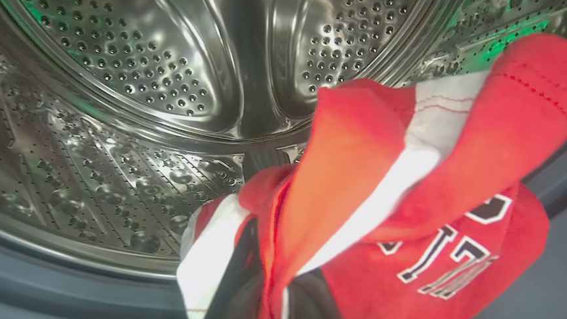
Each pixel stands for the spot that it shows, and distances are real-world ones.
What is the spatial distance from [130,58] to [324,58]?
0.759 ft

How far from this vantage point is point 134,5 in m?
0.36

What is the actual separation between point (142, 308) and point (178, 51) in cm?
31.8

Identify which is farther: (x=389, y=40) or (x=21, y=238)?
(x=389, y=40)

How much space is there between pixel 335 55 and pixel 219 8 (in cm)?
14.8

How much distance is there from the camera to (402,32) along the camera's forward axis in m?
0.39

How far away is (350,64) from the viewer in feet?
1.37

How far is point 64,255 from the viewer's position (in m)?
0.17

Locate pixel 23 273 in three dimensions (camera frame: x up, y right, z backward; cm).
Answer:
(-5.9, -13.6, -15.5)

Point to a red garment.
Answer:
(430, 254)

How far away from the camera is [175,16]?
1.251ft

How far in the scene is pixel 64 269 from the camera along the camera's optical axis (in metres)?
0.17

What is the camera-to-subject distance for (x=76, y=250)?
0.18 m

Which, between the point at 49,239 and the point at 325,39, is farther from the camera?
the point at 325,39

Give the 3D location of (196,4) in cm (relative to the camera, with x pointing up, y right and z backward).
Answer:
(17.4, -9.7, -37.9)

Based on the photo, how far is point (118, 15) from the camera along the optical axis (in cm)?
36.2

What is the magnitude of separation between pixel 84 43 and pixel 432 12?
0.38 meters

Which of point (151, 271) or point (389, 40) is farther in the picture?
point (389, 40)
